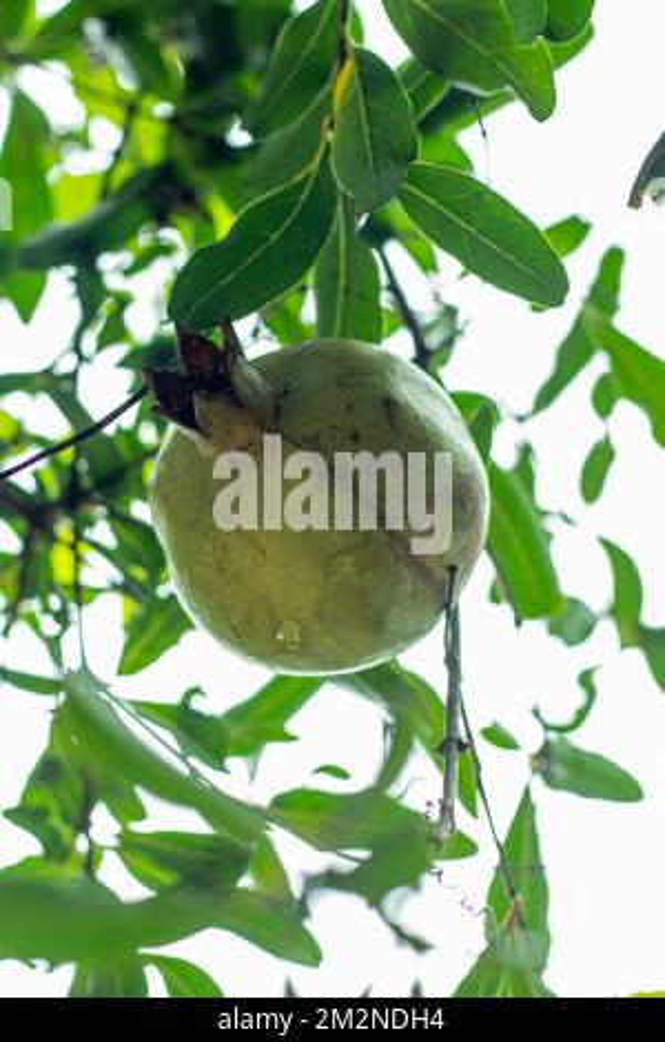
The depth of the thin twig at <451, 712> is 0.543 m.
The backlit leaf at <484, 233> is roughly 0.020 m across.
The breadth of the green unripe pomegranate at <287, 564> is about 0.079 m.
The camera sees the green unripe pomegranate at <287, 564> at a depth of 0.549 m.
The thin twig at <451, 712> has a width of 0.003 m.
The camera sees the green leaf at <145, 761> at a depth of 0.433 m.
Measured along its longest side, the thin twig at <451, 712> is about 0.062 m.
